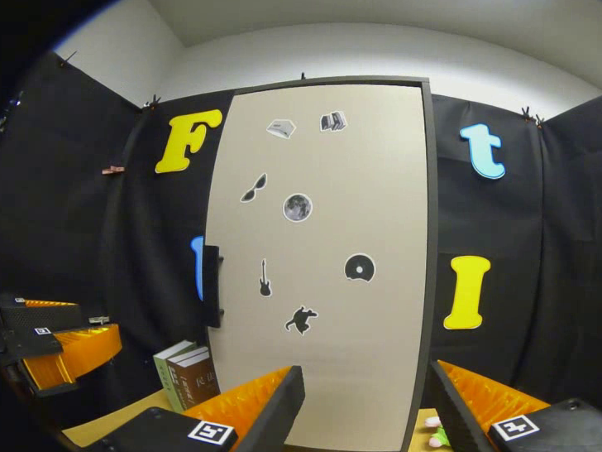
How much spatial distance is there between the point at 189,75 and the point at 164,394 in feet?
4.766

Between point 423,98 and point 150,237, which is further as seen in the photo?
point 150,237

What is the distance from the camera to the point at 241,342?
1.245 feet

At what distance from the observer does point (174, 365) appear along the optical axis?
1.584ft

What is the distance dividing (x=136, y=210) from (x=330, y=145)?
0.871 m

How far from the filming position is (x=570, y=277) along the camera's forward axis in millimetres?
519

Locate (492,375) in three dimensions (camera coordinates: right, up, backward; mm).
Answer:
(709, -662, -669)

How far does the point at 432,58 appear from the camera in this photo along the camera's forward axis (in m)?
0.920

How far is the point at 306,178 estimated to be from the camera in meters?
0.382

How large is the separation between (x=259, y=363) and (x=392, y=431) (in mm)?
267

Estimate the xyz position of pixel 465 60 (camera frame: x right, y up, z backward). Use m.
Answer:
(0.736, 0.986, -0.895)

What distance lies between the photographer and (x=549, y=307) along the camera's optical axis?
583mm

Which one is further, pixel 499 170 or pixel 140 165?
pixel 140 165

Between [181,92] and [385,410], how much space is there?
1440 millimetres

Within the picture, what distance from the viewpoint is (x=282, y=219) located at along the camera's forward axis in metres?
0.382

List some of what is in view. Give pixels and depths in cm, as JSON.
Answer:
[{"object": "door", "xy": [326, 273], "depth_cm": 35.6}]

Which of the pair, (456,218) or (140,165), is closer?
(456,218)

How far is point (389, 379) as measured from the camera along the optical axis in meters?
0.314
